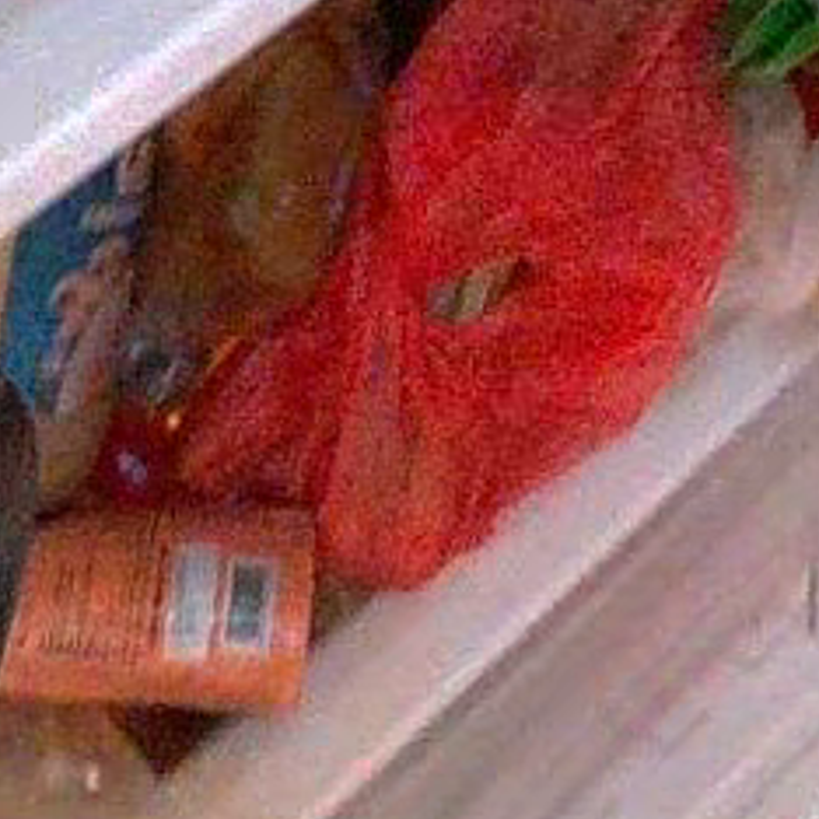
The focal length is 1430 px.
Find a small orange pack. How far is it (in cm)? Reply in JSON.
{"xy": [155, 610], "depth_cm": 29.9}
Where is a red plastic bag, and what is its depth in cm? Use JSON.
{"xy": [530, 190], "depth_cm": 30.6}
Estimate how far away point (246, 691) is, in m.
0.30
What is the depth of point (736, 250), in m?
0.34
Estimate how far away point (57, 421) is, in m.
0.31
